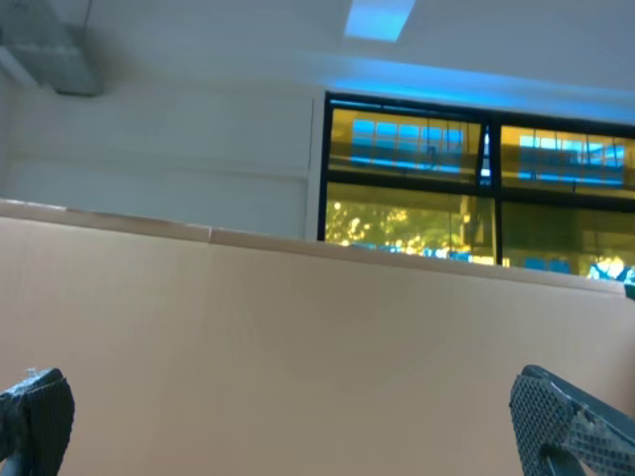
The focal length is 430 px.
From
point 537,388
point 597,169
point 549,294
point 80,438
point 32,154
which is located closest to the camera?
point 537,388

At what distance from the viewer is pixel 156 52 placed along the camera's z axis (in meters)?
2.352

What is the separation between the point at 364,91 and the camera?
261.6 centimetres

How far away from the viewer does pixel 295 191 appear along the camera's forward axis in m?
2.504

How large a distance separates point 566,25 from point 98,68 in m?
2.696

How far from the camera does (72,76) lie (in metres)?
2.363

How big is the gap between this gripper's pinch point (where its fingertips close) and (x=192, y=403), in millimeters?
762

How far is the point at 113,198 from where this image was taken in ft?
7.773

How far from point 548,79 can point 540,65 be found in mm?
92

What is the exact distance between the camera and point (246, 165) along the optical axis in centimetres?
248.9

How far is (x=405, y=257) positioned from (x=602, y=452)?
0.854 m

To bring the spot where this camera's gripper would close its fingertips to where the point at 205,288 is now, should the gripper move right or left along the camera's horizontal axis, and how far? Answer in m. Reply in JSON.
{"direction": "left", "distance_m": 0.210}

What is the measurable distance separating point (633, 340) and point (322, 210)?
1684 mm

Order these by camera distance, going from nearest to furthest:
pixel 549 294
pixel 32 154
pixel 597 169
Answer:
pixel 549 294, pixel 32 154, pixel 597 169

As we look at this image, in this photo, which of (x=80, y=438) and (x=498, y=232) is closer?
(x=80, y=438)

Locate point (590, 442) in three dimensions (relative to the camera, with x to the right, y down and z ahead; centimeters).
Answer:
(4.5, 3.4, 7.3)

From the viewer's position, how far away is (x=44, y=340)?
2.424 feet

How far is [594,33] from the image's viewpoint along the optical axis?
96.67 inches

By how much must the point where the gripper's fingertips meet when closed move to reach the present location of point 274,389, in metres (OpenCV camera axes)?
(-0.076, 0.252, 0.710)

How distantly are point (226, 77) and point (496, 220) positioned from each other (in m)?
1.828

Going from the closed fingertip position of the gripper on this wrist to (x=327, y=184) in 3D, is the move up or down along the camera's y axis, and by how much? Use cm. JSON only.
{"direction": "up", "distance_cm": 35.1}

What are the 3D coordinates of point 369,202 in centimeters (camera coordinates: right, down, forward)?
(30.5, -20.7, 256.6)

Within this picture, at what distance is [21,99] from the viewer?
2410 mm

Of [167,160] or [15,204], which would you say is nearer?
[15,204]

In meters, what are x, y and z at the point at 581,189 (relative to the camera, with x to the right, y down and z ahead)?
(1.634, -0.300, 2.734)

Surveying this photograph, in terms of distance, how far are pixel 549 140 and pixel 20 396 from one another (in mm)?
3146

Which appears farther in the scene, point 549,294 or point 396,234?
point 396,234
